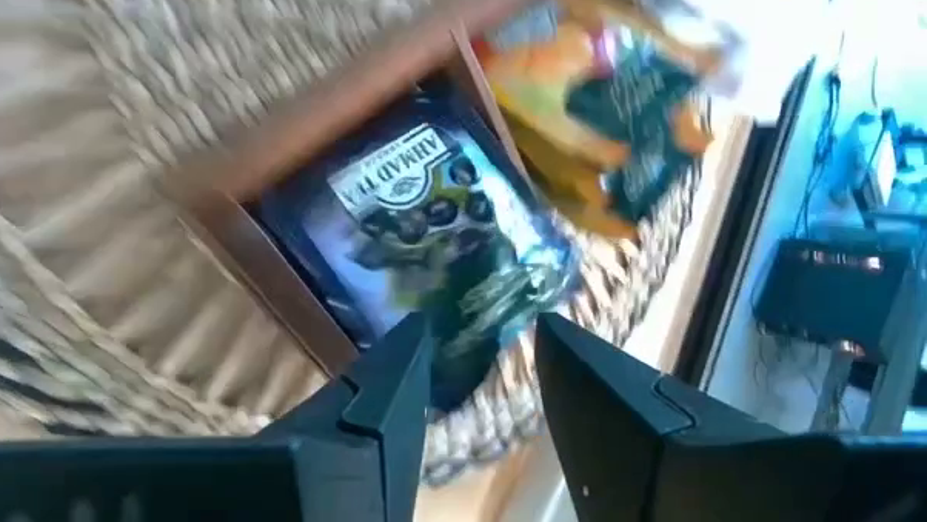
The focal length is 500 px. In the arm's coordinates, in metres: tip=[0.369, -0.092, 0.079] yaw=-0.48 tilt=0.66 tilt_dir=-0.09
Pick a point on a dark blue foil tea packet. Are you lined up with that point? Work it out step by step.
Dark blue foil tea packet: at (421, 220)
Going straight down, the gripper lands at: (423, 306)
Error right in the image ≈ 0.002 m
Error up in the image ≈ 0.022 m
Image right, in the arm's axes = (cos(yaw), sin(yaw)) = (cos(-0.48), sin(-0.48)) = (0.887, -0.462)
Image up, in the arm's axes = (-sin(yaw), cos(yaw)) = (0.462, 0.887)
Move = error right × image right + error up × image up = 0.002 × (0.887, -0.462) + 0.022 × (0.462, 0.887) = (0.012, 0.019) m
Target = tip + move = (0.369, -0.092) + (0.012, 0.019) = (0.381, -0.073) m
Distance to move = √(0.012² + 0.019²) = 0.022 m
Lined up (within 0.02 m)? 0.022 ≥ 0.02, so no
